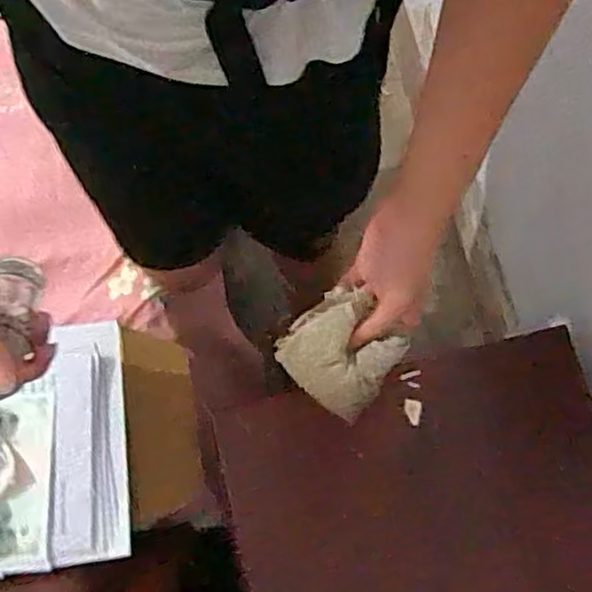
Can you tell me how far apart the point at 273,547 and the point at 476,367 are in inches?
14.13

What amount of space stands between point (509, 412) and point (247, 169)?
1.528ft

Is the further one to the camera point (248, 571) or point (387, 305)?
point (248, 571)

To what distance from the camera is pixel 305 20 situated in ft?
1.769

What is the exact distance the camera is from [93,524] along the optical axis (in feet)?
2.223

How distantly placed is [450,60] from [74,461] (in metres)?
0.548

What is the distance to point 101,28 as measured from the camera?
53.7 centimetres

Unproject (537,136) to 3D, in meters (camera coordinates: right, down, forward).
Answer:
(0.329, -0.208, 0.850)

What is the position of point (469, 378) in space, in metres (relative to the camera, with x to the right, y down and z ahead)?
(0.243, 0.118, 0.848)

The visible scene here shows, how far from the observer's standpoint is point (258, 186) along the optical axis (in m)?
0.787

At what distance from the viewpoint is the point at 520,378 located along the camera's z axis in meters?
0.839

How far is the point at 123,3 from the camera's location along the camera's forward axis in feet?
1.629

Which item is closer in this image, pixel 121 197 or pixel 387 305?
pixel 387 305

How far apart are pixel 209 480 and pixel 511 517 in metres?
0.391

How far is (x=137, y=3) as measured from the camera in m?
0.494

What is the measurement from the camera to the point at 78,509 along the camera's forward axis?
2.242 feet

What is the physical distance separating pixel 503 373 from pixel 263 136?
44.1 centimetres

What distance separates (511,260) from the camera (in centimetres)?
103.0

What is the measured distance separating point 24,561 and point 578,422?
26.65 inches

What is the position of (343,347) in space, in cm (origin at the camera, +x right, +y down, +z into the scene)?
(4.5, 4.8, 54.6)
